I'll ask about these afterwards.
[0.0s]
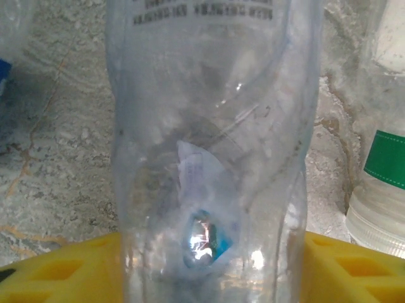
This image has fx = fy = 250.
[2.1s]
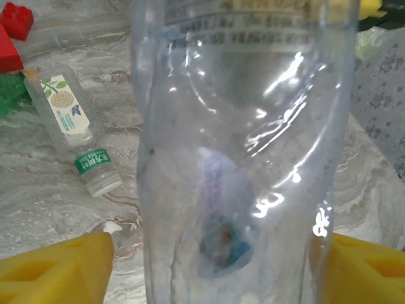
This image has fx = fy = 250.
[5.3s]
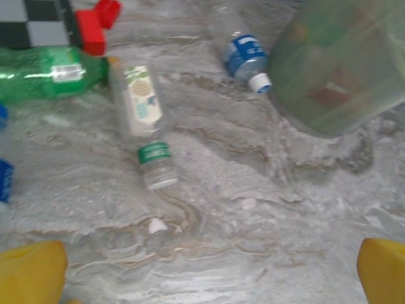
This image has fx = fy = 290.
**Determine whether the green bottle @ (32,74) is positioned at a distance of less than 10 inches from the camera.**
no

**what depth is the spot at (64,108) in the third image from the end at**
3.5 inches

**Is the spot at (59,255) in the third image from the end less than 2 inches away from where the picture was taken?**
no

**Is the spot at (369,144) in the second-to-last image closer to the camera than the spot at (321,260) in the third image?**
no

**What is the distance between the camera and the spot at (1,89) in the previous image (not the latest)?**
11.3 inches

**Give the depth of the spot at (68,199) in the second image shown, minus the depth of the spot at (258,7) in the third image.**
-12.7 inches

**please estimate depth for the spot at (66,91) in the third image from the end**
3.5 inches

